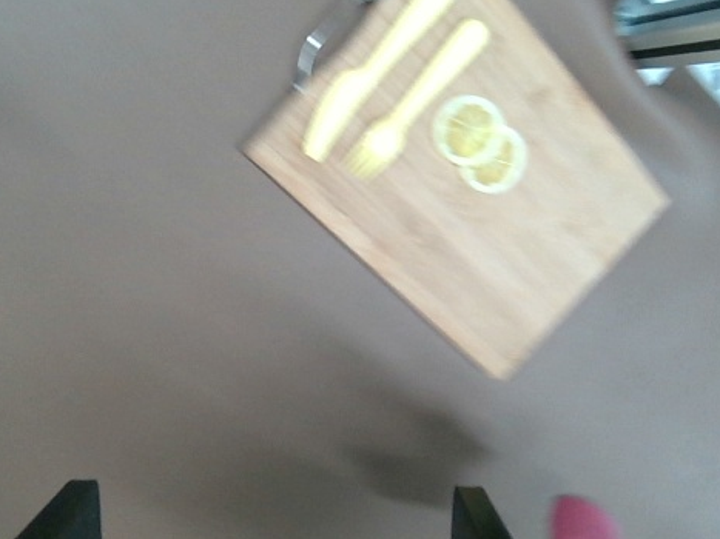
**what depth is the board at x=457, y=148 at
(Unit: cm)**
51.6 centimeters

**What's the camera's distance to the spot at pixel x=142, y=137? (Unit: cm)**
46.2 centimeters

**How far is the spot at pixel x=393, y=162 from the spot at pixel x=578, y=93? (Unit: cm)**
17.9 centimeters

**Which of the spot at pixel x=393, y=162 and the spot at pixel x=367, y=476 is at the front, depth-wise?**
the spot at pixel x=393, y=162

**depth from camera for the spot at pixel x=578, y=93
(Unit: cm)**
54.2 centimeters

**What distance is the spot at pixel x=205, y=270 from the camera at? (Unit: cm)**
49.9 centimeters

**How far would I have to move to get from the board at x=457, y=148 to the spot at pixel x=142, y=137 in a straight line? (Unit: cm)**
25.8 centimeters

